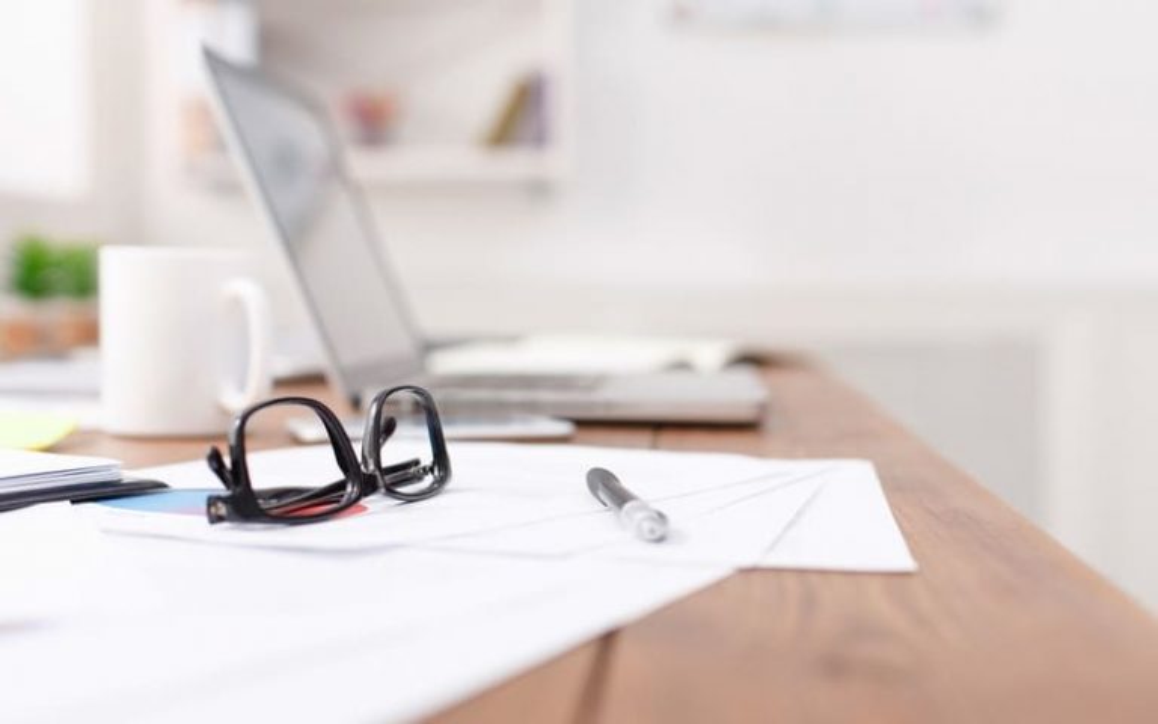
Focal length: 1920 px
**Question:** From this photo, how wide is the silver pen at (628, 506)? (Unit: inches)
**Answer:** 0.4 inches

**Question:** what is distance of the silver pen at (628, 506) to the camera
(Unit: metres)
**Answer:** 0.736 metres

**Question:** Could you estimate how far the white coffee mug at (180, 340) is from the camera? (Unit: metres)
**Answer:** 1.005 metres

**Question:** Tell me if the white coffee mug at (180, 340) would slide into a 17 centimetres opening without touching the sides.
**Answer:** Yep

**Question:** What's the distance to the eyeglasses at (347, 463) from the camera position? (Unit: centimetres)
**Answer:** 76.9 centimetres

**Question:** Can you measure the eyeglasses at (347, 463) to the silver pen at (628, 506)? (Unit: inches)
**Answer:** 4.6 inches

